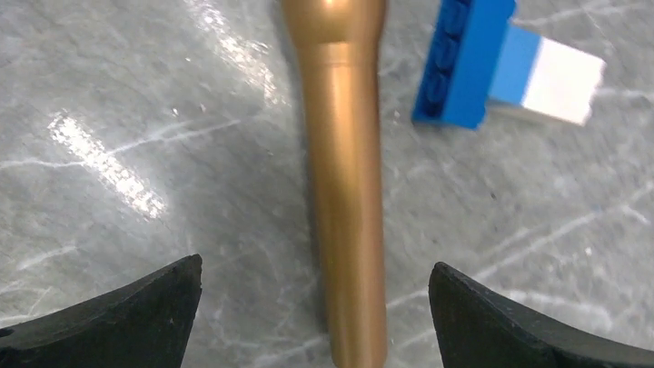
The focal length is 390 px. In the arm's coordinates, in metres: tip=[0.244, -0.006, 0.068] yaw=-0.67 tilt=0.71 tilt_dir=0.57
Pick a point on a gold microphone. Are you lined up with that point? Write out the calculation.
Gold microphone: pixel (335, 26)
Going straight down, the gripper lands at: (288, 228)
Offset right in the image ≈ 0.012 m
Offset up in the image ≈ 0.089 m
Image right, in the arm's axes = (cos(yaw), sin(yaw)) = (cos(-0.67), sin(-0.67)) = (0.784, -0.621)
Image up, in the arm's axes = (-sin(yaw), cos(yaw)) = (0.621, 0.784)
Move = offset right * image right + offset up * image up = 0.012 * (0.784, -0.621) + 0.089 * (0.621, 0.784) = (0.065, 0.062) m
Goal = tip + move = (0.244, -0.006) + (0.065, 0.062) = (0.309, 0.056) m
Distance to move = sqrt(0.065^2 + 0.062^2) = 0.090 m
Lined up (within 0.02 m)? 0.090 >= 0.02, so no
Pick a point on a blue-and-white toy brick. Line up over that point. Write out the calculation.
Blue-and-white toy brick: pixel (499, 65)
Going straight down, the gripper lands at: (288, 228)
Offset right in the image ≈ 0.091 m
Offset up in the image ≈ 0.080 m
Image right, in the arm's axes = (cos(yaw), sin(yaw)) = (cos(-0.67), sin(-0.67)) = (0.784, -0.621)
Image up, in the arm's axes = (-sin(yaw), cos(yaw)) = (0.621, 0.784)
Move = offset right * image right + offset up * image up = 0.091 * (0.784, -0.621) + 0.080 * (0.621, 0.784) = (0.121, 0.006) m
Goal = tip + move = (0.244, -0.006) + (0.121, 0.006) = (0.365, 0.000) m
Distance to move = sqrt(0.121^2 + 0.006^2) = 0.121 m
Lined up to begin with (within 0.02 m)? 0.121 >= 0.02, so no
